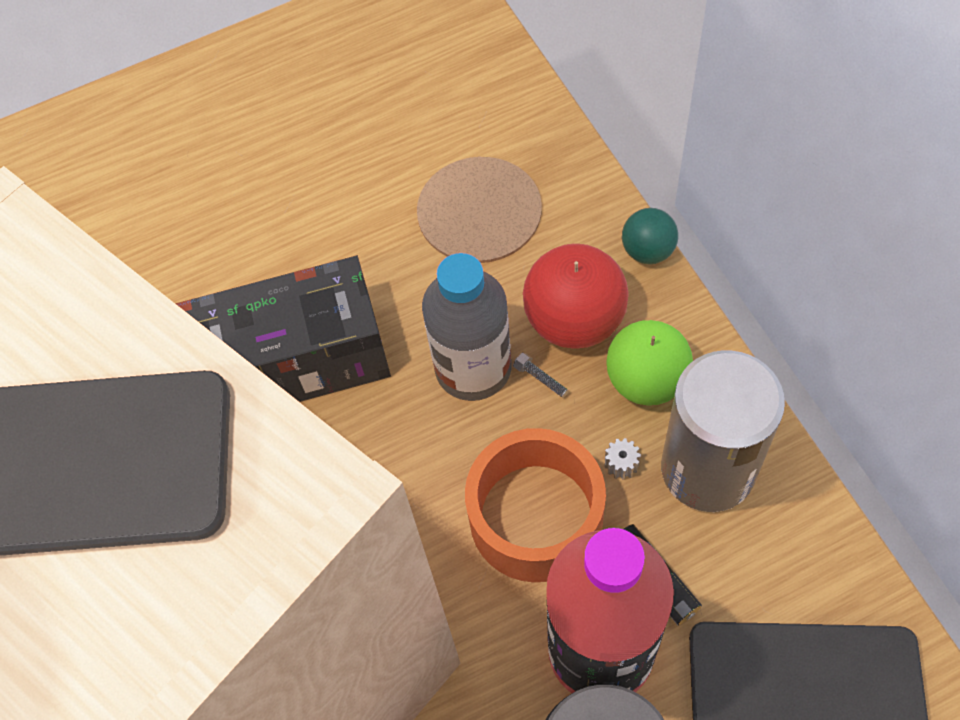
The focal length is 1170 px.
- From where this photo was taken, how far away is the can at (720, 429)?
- around 705 millimetres
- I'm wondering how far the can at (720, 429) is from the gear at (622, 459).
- around 119 millimetres
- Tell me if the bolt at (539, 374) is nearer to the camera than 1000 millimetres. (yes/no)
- yes
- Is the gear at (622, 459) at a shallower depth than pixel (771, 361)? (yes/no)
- yes
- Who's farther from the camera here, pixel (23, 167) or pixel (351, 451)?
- pixel (23, 167)
